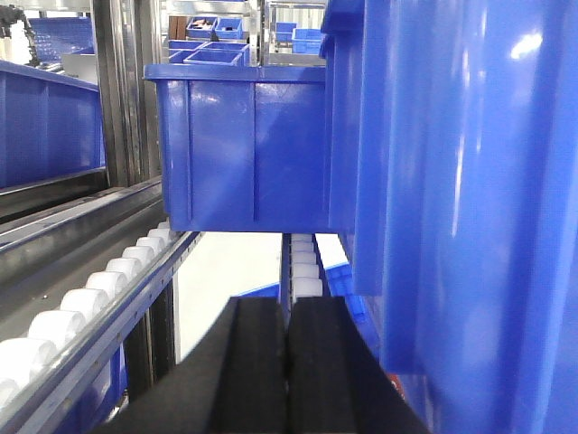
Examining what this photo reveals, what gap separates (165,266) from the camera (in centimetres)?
48.1

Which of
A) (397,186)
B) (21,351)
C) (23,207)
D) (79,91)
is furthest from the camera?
(79,91)

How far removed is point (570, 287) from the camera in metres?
0.114

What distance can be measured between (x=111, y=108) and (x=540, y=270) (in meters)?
0.832

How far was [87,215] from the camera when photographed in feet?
1.732

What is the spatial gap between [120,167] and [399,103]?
0.769m

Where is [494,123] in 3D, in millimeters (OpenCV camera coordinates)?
(64, -21, 132)

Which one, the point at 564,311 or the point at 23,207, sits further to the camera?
the point at 23,207

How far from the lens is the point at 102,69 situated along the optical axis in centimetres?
83.5

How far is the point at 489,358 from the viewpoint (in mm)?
144

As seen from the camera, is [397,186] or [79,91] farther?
[79,91]

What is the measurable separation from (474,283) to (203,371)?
98 mm

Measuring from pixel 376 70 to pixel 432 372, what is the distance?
0.142m

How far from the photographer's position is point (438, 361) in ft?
0.528

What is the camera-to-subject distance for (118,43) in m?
0.835

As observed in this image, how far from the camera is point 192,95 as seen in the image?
0.478 m

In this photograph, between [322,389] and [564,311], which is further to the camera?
[564,311]

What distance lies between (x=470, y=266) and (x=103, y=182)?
2.819 ft

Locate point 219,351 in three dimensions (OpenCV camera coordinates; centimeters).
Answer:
(-1.1, 3.1, 9.0)

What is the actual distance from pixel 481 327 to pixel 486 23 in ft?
0.305

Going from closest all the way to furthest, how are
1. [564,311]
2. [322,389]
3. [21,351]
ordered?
[322,389] → [564,311] → [21,351]

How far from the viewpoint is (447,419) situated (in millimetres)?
155

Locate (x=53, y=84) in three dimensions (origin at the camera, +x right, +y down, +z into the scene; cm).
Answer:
(-38.5, -19.2, 78.3)
